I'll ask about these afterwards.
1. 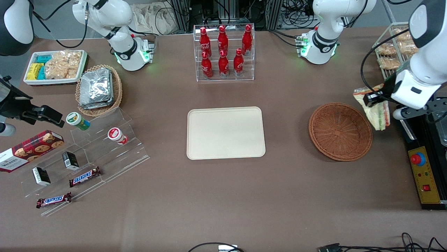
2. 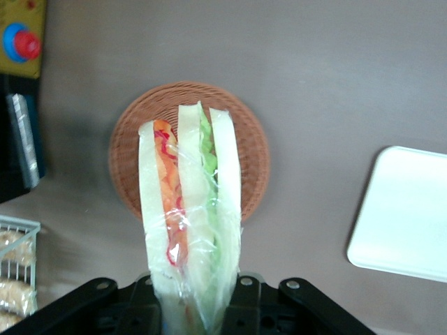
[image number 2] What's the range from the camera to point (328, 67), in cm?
49 cm
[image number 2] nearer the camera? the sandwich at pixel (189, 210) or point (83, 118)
the sandwich at pixel (189, 210)
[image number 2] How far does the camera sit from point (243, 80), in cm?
50 cm
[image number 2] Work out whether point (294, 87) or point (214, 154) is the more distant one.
point (294, 87)
